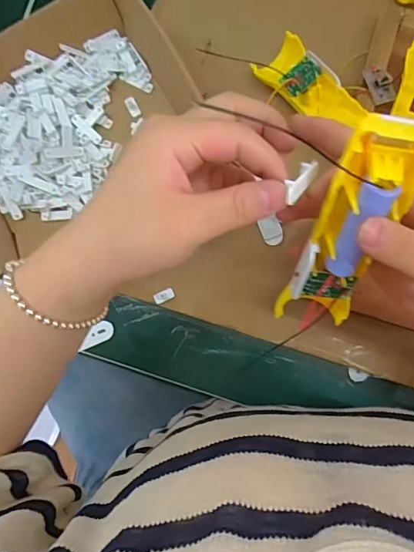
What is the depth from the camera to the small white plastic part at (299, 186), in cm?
22.0
